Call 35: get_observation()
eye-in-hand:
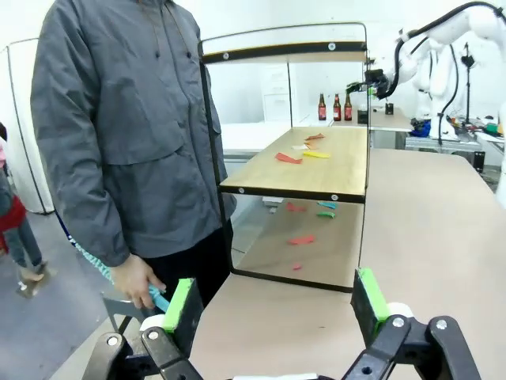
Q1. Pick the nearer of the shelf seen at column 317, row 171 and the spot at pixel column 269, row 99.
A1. the shelf seen at column 317, row 171

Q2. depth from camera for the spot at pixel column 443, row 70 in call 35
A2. roughly 1888 mm

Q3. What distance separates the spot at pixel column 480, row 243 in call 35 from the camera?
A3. roughly 439 mm

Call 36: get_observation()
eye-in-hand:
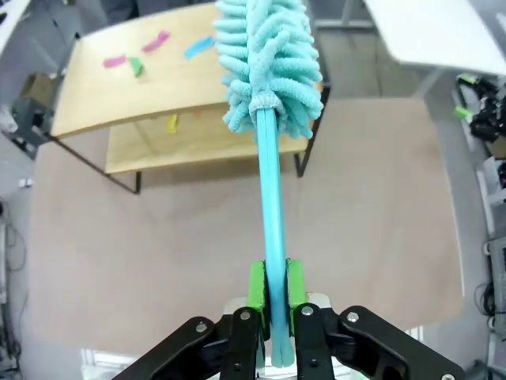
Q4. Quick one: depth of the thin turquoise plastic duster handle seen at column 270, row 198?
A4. roughly 132 mm

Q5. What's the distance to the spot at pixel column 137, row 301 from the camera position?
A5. roughly 609 mm

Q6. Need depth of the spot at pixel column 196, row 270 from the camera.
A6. roughly 624 mm

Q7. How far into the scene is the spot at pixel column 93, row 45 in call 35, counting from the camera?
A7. roughly 413 mm

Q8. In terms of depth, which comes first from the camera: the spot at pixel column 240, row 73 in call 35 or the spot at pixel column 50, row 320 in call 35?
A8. the spot at pixel column 50, row 320 in call 35

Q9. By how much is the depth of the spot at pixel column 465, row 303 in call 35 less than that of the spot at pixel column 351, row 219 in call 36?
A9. 313 mm

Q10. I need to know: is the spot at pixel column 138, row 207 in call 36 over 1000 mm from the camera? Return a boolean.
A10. false

